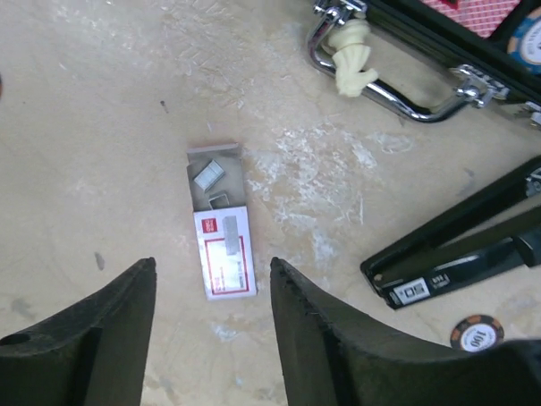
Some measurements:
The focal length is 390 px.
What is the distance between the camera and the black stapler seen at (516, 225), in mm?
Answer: About 230 millimetres
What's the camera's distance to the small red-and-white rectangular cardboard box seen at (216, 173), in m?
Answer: About 0.266 metres
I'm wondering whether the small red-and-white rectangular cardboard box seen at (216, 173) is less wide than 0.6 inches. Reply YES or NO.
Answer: NO
